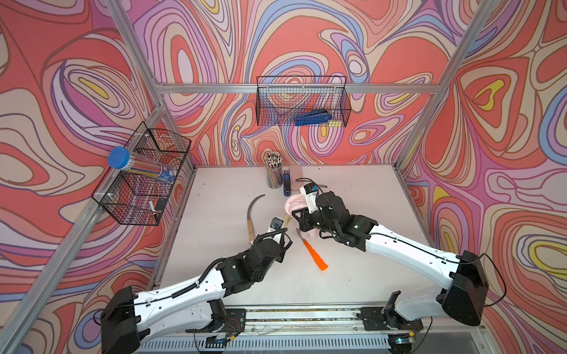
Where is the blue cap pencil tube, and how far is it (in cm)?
(159, 170), 74.2 cm
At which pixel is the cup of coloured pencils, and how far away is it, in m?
(274, 175), 1.051 m
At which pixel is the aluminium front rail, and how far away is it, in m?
(239, 320), 0.743 m
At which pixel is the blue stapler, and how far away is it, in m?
(286, 176), 1.140 m
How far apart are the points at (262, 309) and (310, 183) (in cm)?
49.0
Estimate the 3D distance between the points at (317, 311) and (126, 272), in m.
0.693
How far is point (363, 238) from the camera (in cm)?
53.0
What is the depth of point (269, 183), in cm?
110.5
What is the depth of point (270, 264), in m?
0.567
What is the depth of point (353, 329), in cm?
74.4
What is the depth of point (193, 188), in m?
1.142
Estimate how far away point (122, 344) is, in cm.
40.0
